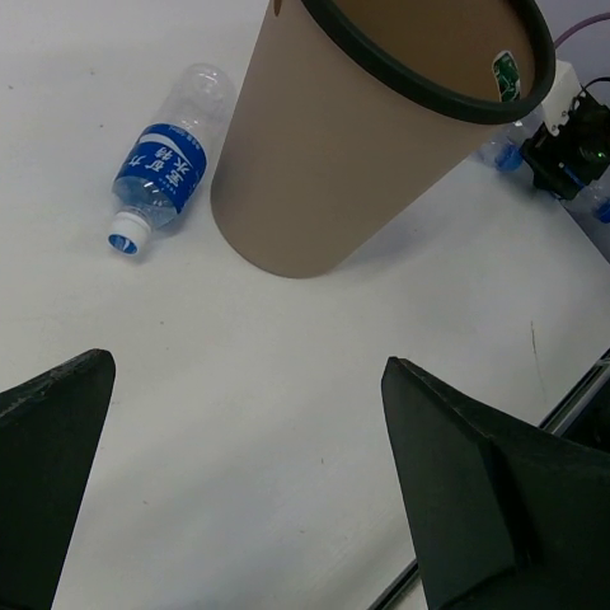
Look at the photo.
the bottle located at column 165, row 165 width across:
2.4 inches.
estimated depth of the bottle located at column 165, row 165:
16.3 inches.
